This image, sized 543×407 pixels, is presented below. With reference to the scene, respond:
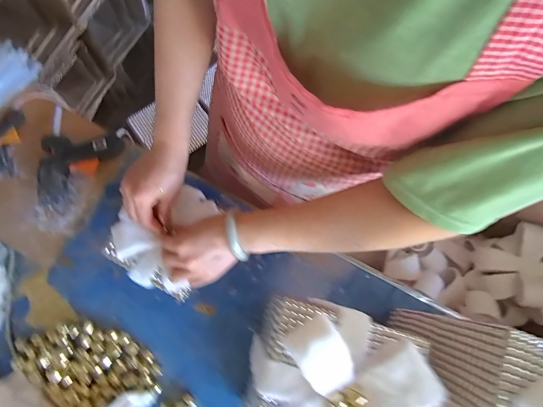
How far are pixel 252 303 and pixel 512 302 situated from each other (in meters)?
1.031

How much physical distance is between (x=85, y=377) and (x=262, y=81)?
618 millimetres

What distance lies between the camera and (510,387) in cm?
38.1

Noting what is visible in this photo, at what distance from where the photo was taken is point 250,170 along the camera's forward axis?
515mm

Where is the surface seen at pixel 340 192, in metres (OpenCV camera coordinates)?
(0.080, -0.012, 0.374)

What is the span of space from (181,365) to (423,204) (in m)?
0.532

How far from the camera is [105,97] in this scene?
1335 millimetres

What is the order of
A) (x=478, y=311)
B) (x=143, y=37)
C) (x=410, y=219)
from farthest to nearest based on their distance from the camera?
(x=143, y=37) → (x=478, y=311) → (x=410, y=219)

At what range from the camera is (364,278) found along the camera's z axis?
0.669 meters

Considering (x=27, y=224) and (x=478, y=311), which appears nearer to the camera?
(x=27, y=224)

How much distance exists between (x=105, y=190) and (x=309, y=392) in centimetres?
55.0

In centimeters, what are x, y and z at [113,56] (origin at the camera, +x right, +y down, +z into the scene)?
(-73.0, -67.4, 135.8)

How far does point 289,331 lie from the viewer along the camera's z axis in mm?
429

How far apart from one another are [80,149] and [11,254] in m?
0.266

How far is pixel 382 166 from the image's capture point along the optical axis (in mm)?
385

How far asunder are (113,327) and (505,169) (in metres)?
0.655

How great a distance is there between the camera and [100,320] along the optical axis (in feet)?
1.934

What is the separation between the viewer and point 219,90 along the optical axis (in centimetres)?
47.8

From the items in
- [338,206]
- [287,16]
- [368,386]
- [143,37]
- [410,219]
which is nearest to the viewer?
[287,16]

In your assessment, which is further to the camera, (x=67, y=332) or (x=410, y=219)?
(x=67, y=332)

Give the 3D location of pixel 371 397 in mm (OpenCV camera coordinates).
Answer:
(122, 242, 398)

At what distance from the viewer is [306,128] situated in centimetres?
35.6
